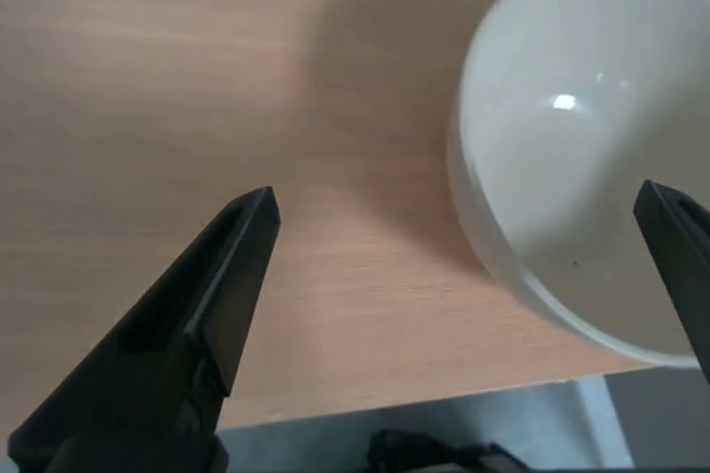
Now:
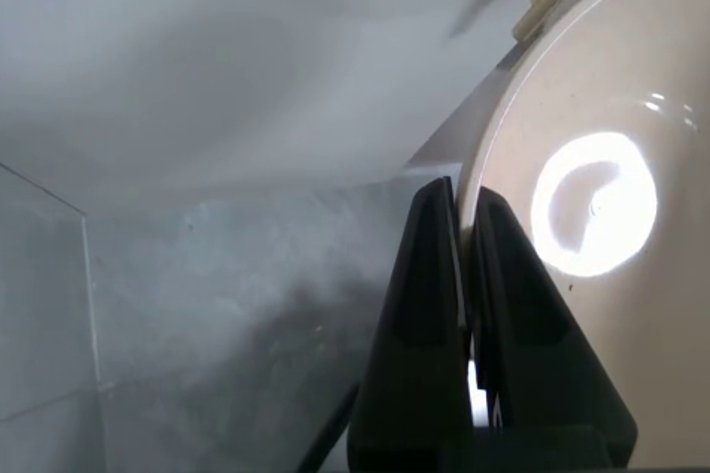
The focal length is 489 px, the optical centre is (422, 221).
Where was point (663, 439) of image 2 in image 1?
out of view
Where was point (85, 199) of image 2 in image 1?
hidden
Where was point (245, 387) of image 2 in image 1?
out of view
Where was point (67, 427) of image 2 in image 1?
out of view
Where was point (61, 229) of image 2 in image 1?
hidden
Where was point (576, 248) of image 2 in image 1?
out of view
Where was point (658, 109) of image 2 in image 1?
out of view
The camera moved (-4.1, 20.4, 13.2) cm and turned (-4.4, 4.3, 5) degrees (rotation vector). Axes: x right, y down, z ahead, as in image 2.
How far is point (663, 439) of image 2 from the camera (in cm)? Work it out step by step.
Same point in image 1: out of view, so can't triangulate
Depth ≈ 14.7 cm
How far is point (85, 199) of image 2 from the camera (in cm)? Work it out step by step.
Same point in image 1: hidden, so can't triangulate
Depth ≈ 50.6 cm
